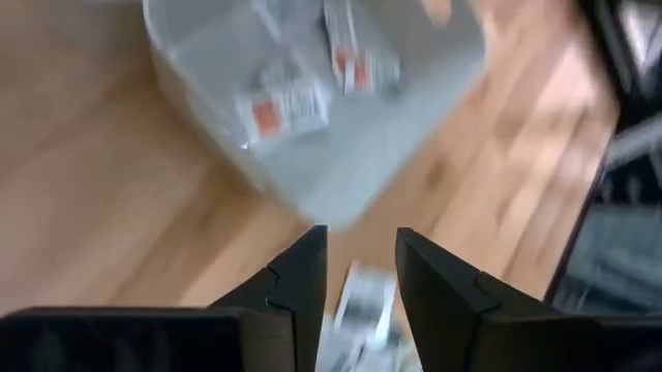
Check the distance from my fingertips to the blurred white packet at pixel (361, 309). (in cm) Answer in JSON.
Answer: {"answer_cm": 18.3}
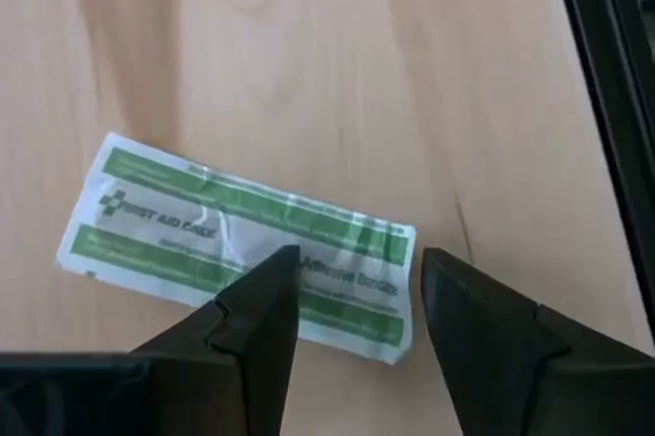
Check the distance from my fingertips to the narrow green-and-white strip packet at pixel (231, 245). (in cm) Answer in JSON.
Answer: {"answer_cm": 3.4}
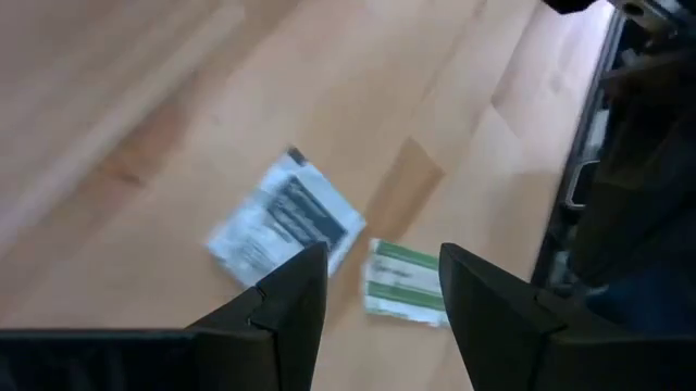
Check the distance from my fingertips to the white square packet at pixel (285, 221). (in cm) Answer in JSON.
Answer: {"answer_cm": 5.1}
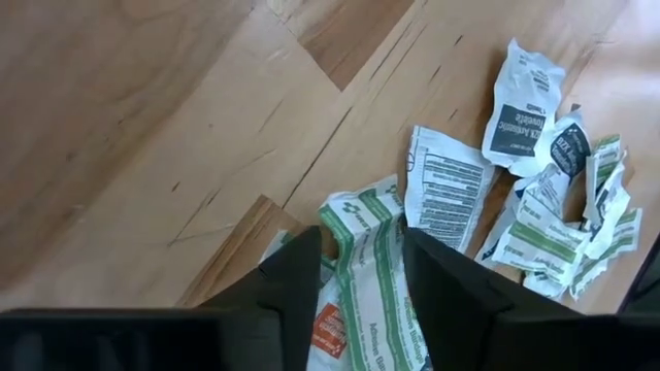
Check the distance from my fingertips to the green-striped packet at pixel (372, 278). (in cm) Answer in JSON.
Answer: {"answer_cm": 2.0}
